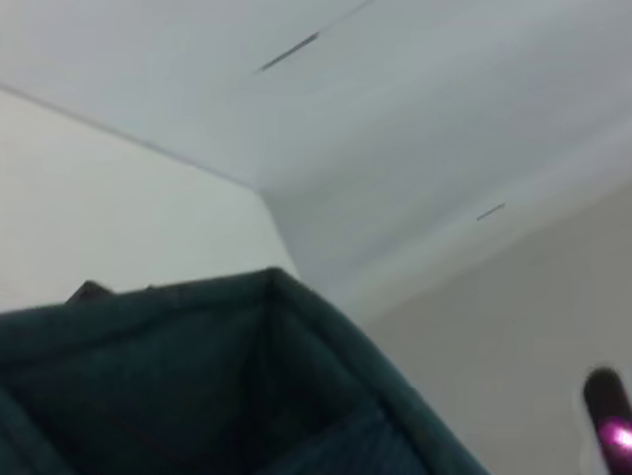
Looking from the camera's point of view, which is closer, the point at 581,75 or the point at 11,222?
the point at 11,222

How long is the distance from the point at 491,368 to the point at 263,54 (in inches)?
44.71

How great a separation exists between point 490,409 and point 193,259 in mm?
1092

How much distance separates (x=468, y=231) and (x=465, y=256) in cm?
15.6

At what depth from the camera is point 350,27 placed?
2.444ft

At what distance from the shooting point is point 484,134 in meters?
1.12

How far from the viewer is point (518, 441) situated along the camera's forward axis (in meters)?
1.75

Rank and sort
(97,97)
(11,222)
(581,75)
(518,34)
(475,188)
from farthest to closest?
(475,188) > (581,75) > (518,34) > (97,97) > (11,222)

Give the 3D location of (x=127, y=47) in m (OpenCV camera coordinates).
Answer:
(-0.111, -0.112, 0.641)

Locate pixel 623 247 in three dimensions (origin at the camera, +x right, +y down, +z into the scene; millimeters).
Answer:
(487, 16, 1734)

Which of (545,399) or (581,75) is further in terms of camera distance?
(545,399)

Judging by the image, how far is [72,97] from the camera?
0.67 meters

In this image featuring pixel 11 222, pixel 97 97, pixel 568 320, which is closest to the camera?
pixel 11 222

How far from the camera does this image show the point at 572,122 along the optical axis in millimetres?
1221

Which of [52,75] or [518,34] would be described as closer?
[52,75]

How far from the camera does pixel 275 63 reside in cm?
74.7

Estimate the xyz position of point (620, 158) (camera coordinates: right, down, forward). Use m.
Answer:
(0.424, -0.111, 1.531)

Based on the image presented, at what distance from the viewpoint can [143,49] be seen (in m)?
0.65

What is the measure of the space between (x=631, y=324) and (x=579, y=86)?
2.378ft

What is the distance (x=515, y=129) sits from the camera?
45.49 inches

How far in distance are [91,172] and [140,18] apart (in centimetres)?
11.5

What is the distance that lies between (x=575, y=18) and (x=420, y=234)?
539 millimetres

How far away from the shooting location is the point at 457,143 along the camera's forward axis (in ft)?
3.65
